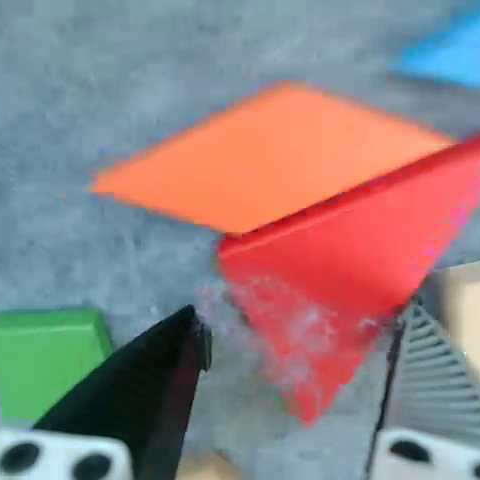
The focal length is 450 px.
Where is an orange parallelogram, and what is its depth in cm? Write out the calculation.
Position in the image: (277, 156)
Opposite edges: (243, 99), (291, 213)
Apparent size = √((291 - 243)² + (213 - 99)²) = 124 px
True size ≈ 2.6 cm
Depth = focal length · true size / apparent size = 450 · 2.6 / 124 = 9.4 cm
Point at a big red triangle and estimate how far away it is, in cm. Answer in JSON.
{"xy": [356, 264], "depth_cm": 10.6}
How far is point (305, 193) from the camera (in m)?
0.093
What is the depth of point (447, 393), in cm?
8.7
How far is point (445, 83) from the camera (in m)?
0.090
